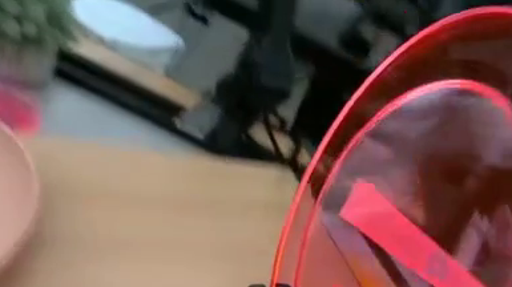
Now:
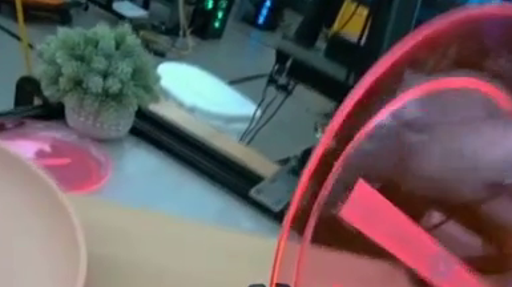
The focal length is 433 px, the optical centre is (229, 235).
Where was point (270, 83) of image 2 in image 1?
[187, 11]
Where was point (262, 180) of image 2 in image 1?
[184, 109]
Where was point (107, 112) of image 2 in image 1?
[28, 55]
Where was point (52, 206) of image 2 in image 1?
[5, 140]
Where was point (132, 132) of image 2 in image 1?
[55, 73]
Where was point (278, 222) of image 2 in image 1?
[202, 147]
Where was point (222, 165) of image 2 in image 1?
[146, 99]
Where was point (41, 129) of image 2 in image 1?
out of view
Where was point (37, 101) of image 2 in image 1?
out of view
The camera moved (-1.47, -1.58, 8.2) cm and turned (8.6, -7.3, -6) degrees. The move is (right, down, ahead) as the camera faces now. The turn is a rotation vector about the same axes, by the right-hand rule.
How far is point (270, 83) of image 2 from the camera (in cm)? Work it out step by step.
Same point in image 1: (187, 11)
Lens distortion: small
With the camera's turn undone = (187, 11) rotated by (-8.6, 7.3, 6) degrees = (262, 88)
Shift in x = 262 - 270 = -8 px, too small to triangulate
Depth: about 103.0 cm
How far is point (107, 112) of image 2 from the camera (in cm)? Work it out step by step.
Same point in image 1: (28, 55)
Lens distortion: small
With the camera's turn undone = (28, 55) rotated by (-8.6, 7.3, 6) degrees = (114, 118)
Shift in x = 114 - 107 = 7 px, too small to triangulate
Depth: about 54.7 cm
